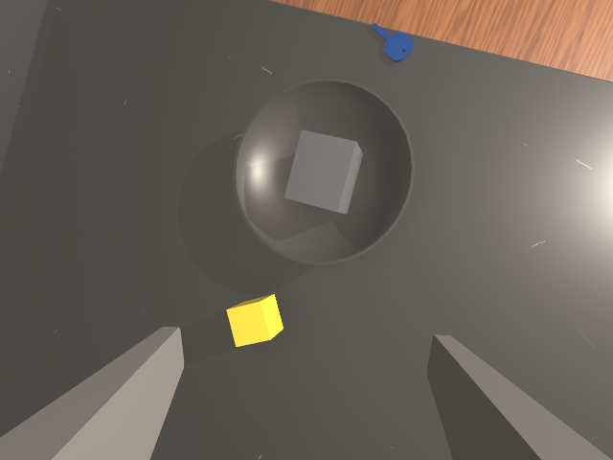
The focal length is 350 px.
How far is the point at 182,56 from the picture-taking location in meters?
0.426

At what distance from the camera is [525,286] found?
12.94 inches

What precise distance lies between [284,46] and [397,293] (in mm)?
300

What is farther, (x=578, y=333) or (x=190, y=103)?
(x=190, y=103)

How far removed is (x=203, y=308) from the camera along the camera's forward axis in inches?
16.62

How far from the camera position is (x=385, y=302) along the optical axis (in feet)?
1.193

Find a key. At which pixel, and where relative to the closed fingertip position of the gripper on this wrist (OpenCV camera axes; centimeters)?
[395,44], offset (9.1, -22.8, 24.7)

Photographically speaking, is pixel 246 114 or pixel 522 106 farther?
pixel 246 114

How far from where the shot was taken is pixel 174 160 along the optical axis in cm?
43.1

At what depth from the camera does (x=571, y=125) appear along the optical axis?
1.041 feet

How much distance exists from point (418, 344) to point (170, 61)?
1.443ft

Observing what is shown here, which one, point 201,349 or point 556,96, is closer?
point 556,96

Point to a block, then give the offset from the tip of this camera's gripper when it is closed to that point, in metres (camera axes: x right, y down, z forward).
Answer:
(324, 172), offset (0.017, -0.091, 0.210)

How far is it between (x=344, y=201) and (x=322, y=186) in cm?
3.0

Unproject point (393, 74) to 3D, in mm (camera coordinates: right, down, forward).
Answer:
(90, -162, 359)

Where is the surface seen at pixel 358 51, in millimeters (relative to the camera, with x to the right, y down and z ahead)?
(56, -191, 368)

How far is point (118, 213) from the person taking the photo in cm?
45.5

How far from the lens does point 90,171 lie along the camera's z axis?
1.529 feet

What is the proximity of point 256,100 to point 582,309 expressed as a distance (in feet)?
1.287
